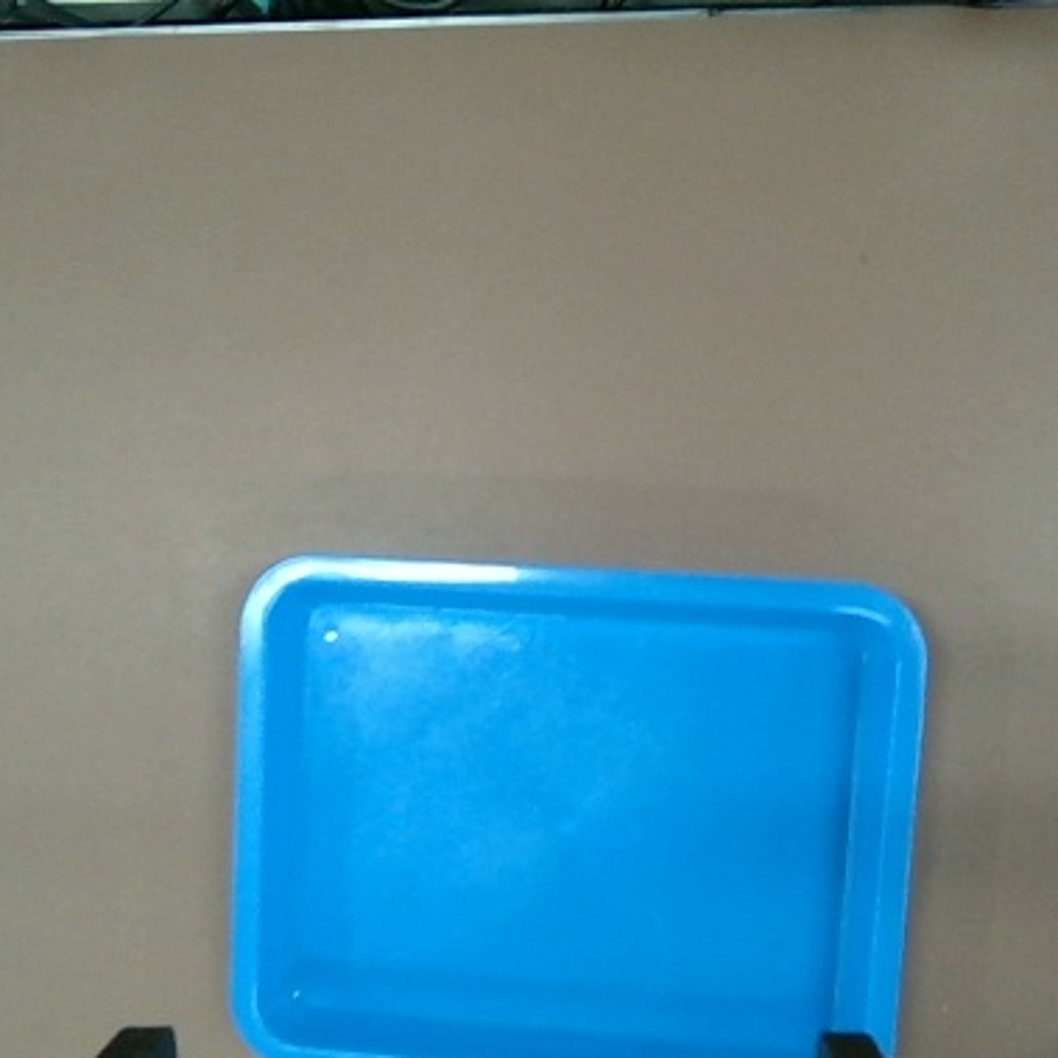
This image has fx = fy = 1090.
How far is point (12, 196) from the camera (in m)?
0.56
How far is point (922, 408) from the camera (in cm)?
52.9
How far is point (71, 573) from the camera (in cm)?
57.1
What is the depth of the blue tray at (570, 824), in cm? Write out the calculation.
Actual span ≈ 33.4 cm
Edges: (235, 812), (909, 857)
Span in the image = √((909 − 235)² + (857 − 812)²) = 676 px
Depth = focal length × actual span ÷ span in the image = 1090 × 33.4 ÷ 676 = 53.9 cm
